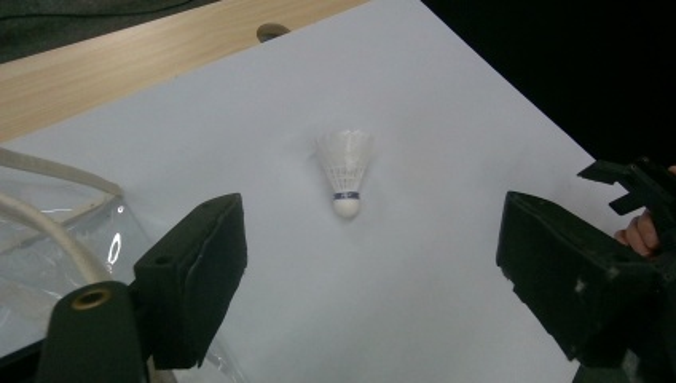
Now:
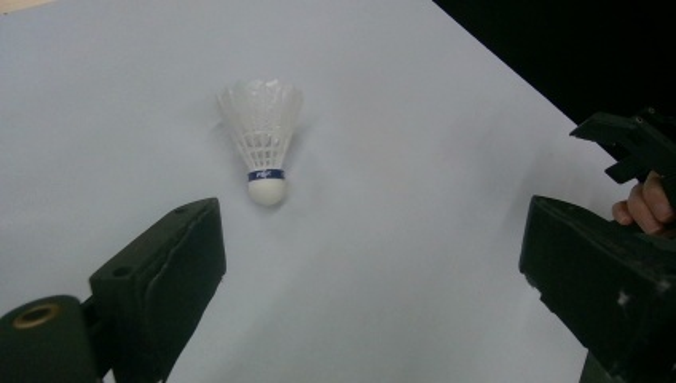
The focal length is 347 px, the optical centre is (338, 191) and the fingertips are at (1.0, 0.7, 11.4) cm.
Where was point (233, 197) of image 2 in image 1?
[322, 210]
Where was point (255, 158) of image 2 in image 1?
[340, 183]
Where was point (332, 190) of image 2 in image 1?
[392, 209]
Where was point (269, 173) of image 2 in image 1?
[350, 195]
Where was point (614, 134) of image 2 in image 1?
[611, 177]
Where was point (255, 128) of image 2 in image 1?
[341, 163]
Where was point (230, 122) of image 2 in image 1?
[324, 157]
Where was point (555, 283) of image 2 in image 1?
[525, 274]
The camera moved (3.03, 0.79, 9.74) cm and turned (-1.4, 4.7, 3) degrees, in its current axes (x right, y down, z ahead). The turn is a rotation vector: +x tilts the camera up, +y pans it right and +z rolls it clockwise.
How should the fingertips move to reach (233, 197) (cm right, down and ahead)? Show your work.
In image 1: (322, 210)
Lens distortion: small
Without the rotation = (322, 210) rotated by (1.4, -4.7, -3) degrees = (294, 203)
Disparity in x = 294 - 233 = 61 px
Pixels from centre = 294 - 338 = -44 px
Depth = (focal length · move right - pixels from centre · move ahead) / disparity = (347 · 3.03 - (-44) · 9.74) / 61 = (1051.41 - (-428.56)) / 61 = 1479.97 / 61 = 24.3 cm
Right of the camera = (x - centre x) · depth / focal length = (233 - 338) · 24.3 / 347 = -7.4 cm
Down from the camera = (y - centre y) · depth / focal length = (197 - 191) · 24.3 / 347 = 0.4 cm
Offset = (right, down, depth) - fingertips = (-7.4, 0.4, 24.3) - (1.0, 0.7, 11.4) = (-8.4, -0.3, 12.9) cm
Between the fingers? no
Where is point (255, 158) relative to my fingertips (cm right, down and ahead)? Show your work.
In image 1: (340, 183)
Lens distortion: small
Without the rotation = (340, 183) rotated by (1.4, -4.7, -3) degrees = (311, 175)
Disparity in x = 311 - 255 = 56 px
Pixels from centre = 311 - 338 = -27 px
Depth = (focal length · move right - pixels from centre · move ahead) / disparity = (347 · 3.03 - (-27) · 9.74) / 56 = (1051.41 - (-262.98)) / 56 = 1314.39 / 56 = 23.5 cm
Right of the camera = (x - centre x) · depth / focal length = (255 - 338) · 23.5 / 347 = -5.6 cm
Down from the camera = (y - centre y) · depth / focal length = (158 - 191) · 23.5 / 347 = -2.2 cm
Offset = (right, down, depth) - fingertips = (-5.6, -2.2, 23.5) - (1.0, 0.7, 11.4) = (-6.6, -2.9, 12.1) cm
Between the fingers? no
